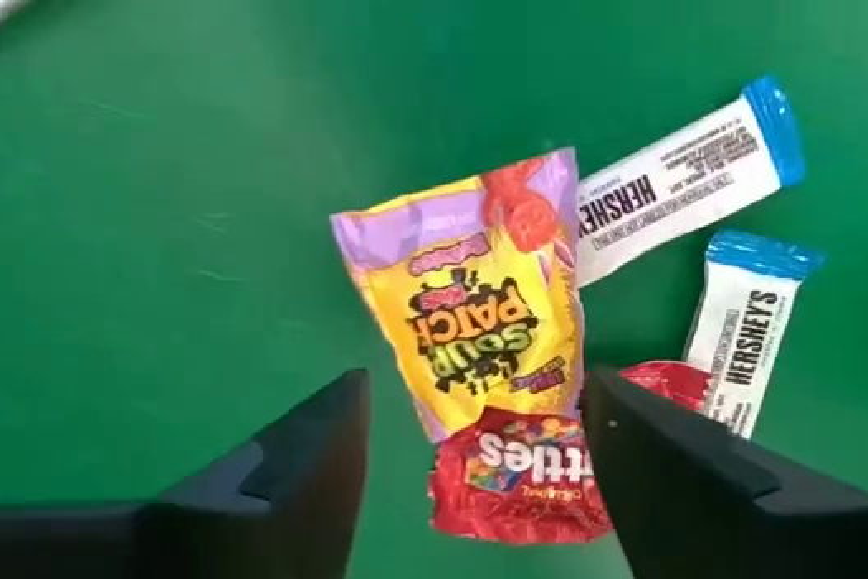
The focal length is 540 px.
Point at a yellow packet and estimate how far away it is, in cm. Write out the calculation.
Pixel: (472, 298)
Edges: (450, 184), (516, 410)
Size in pixels = sqrt((516 - 450)^2 + (410 - 184)^2) = 235 px
True size: about 7.3 cm
Depth = focal length * true size / size in pixels = 540 * 7.3 / 235 = 16.8 cm
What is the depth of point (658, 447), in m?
0.076
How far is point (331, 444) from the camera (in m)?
0.073
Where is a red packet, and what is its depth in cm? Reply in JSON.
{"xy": [521, 472], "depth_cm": 18.1}
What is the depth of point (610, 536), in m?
0.195
